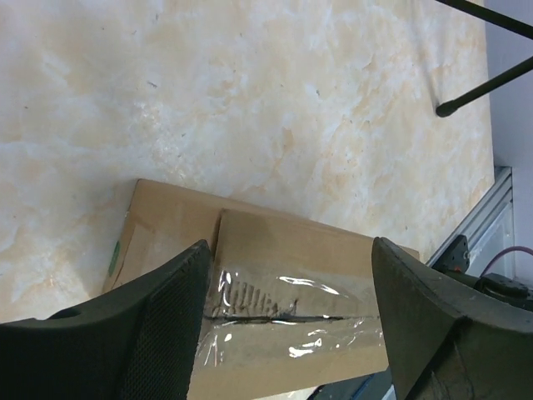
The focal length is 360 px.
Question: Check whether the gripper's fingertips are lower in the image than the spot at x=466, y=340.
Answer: nope

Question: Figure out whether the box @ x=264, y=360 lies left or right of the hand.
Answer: left

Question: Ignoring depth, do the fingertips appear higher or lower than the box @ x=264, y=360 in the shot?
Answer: higher

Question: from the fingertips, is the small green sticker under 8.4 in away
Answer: yep

